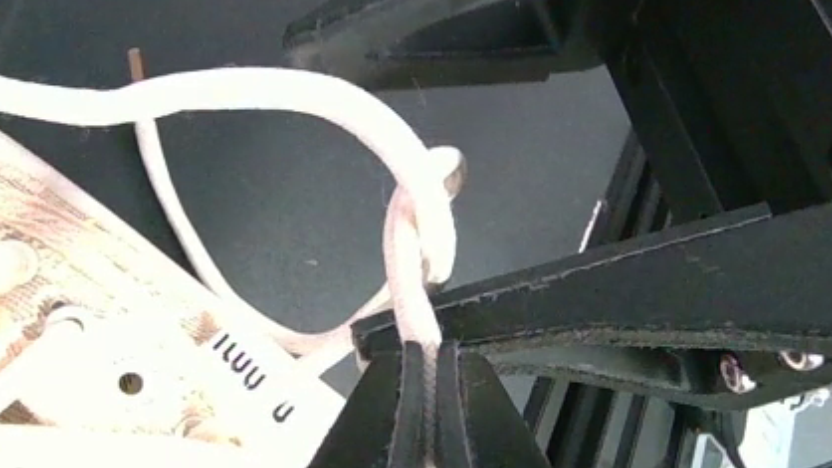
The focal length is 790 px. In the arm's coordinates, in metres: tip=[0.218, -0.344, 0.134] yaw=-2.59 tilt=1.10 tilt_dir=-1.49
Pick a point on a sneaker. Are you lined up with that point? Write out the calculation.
Sneaker: at (28, 411)
Going straight down, the gripper lands at: (171, 432)
Offset right in the picture ≈ -0.023 m
Offset up in the picture ≈ 0.002 m
Picture right, in the arm's axes = (cos(yaw), sin(yaw)) = (cos(-2.59), sin(-2.59)) = (-0.852, -0.524)
Picture up, in the arm's axes = (-sin(yaw), cos(yaw)) = (0.524, -0.852)
Move = offset right * picture right + offset up * picture up = -0.023 * (-0.852, -0.524) + 0.002 * (0.524, -0.852) = (0.021, 0.010) m
New position = tip + move = (0.218, -0.344) + (0.021, 0.010) = (0.239, -0.334) m
Length of the move = sqrt(0.021^2 + 0.010^2) = 0.023 m
Lined up (within 0.02 m)? 0.023 >= 0.02, so no
